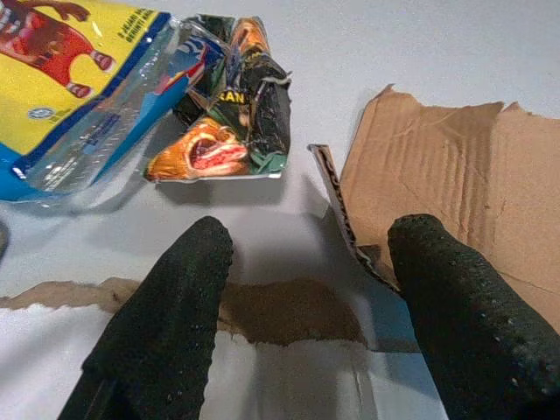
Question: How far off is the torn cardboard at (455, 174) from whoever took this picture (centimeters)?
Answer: about 15.3cm

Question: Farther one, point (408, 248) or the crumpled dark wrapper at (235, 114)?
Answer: the crumpled dark wrapper at (235, 114)

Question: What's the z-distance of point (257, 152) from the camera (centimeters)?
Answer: about 11.6cm

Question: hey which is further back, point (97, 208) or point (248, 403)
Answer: point (97, 208)

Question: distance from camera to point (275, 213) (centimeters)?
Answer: about 13.8cm

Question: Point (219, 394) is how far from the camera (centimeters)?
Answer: about 9.7cm

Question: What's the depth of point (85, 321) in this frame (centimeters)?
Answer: about 10.4cm

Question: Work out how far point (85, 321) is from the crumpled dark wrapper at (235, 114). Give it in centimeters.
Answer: about 8.1cm

